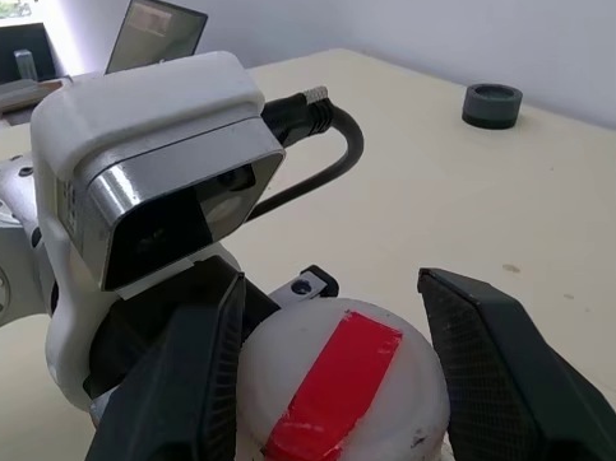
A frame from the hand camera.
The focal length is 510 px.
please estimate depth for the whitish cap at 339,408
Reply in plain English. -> About 78 millimeters from the camera.
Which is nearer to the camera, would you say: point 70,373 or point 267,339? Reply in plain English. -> Point 267,339, I think.
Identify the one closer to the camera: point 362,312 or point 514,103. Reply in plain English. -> That's point 362,312.
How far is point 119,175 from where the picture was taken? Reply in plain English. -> Approximately 93 millimeters.
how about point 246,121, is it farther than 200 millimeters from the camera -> nope
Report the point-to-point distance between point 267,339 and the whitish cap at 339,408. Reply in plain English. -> Estimated: 21 millimeters.
